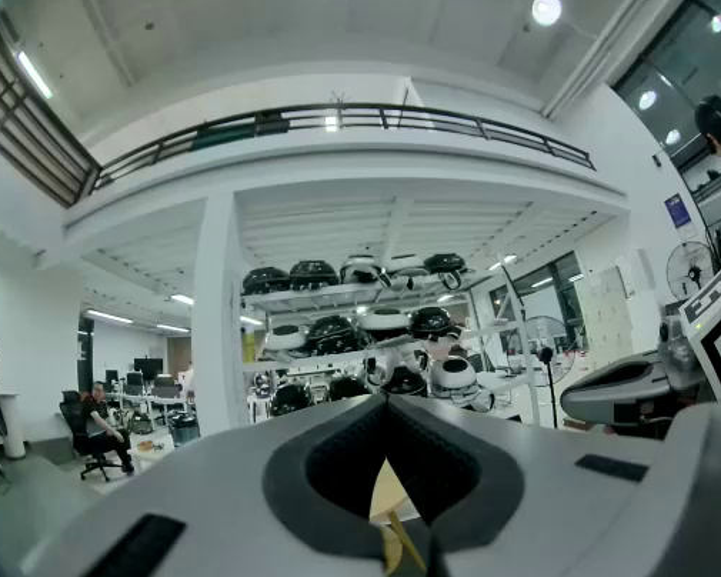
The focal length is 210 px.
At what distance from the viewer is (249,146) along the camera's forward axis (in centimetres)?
141.2

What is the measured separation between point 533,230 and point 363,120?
10.540ft

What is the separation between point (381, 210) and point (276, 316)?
155.8 cm

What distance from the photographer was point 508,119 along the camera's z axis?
2446 mm

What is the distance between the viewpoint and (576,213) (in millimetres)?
2474

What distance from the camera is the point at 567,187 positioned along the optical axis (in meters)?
1.706

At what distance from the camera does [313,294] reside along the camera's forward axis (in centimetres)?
133.5

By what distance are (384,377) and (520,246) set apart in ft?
13.062

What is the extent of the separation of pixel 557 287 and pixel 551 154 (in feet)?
9.788

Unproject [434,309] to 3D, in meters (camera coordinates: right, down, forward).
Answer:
(0.517, 0.146, 1.444)

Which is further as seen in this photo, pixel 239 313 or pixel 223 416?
pixel 239 313

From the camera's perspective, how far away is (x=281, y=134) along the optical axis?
1452 millimetres

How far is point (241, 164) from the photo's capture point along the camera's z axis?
1.478 metres

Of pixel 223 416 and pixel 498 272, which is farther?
pixel 498 272

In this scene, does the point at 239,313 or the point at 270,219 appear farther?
the point at 270,219

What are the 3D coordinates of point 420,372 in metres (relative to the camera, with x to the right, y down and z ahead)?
(0.347, 0.495, 1.190)

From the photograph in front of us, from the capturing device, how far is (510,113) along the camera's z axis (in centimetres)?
252.6

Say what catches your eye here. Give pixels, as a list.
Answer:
- yellowish table [390, 499]
